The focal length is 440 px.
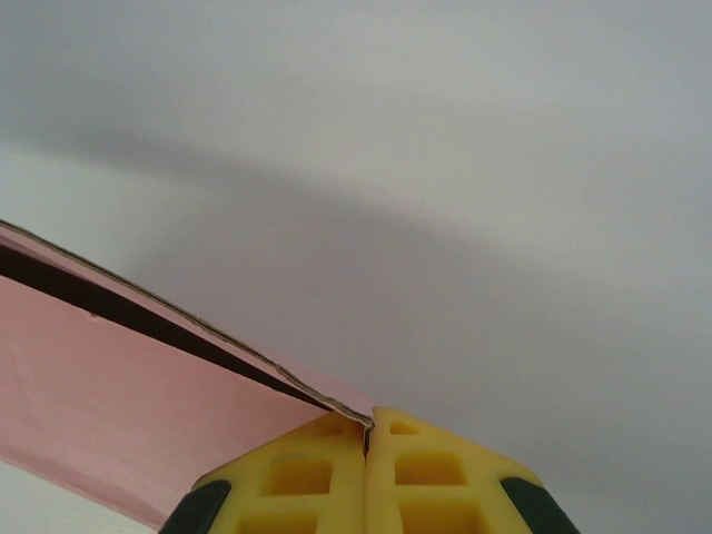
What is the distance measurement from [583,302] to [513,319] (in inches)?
1.51

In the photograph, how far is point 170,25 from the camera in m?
0.301

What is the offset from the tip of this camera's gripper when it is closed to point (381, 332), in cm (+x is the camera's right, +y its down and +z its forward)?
(1.0, -0.3, 12.1)

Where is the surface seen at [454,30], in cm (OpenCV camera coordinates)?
(6.6, -16.2, 29.7)

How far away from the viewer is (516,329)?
0.215 m

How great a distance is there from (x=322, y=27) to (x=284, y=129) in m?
0.092

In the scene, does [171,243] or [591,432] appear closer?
[591,432]

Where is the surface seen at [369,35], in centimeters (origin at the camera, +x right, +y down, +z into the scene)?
(0.8, -15.9, 29.6)

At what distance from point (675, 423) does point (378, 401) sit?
13.6cm

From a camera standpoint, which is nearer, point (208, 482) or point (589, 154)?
point (208, 482)

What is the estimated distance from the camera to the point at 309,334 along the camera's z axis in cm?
21.4

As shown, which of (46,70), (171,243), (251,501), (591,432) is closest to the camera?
(251,501)

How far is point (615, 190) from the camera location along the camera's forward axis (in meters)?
0.246

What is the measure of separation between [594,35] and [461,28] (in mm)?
91

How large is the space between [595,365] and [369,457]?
0.582 feet

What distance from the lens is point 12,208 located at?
0.244 meters

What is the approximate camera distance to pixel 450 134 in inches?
10.33

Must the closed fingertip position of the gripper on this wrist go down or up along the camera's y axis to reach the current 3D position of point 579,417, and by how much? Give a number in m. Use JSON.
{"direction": "down", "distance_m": 0.034}

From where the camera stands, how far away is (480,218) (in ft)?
0.786

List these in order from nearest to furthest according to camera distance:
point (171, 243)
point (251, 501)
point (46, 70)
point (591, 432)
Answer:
point (251, 501) → point (591, 432) → point (171, 243) → point (46, 70)

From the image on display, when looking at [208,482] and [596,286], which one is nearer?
[208,482]

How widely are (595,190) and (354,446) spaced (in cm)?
23.1

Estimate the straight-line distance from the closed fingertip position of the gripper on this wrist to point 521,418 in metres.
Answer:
0.133

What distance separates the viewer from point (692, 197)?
0.801 ft

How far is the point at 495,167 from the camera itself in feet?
0.829

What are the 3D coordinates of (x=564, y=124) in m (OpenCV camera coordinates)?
(0.127, -0.087, 0.265)

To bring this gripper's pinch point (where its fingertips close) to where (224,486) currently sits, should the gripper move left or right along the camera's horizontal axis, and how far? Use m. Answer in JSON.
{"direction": "left", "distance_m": 0.021}
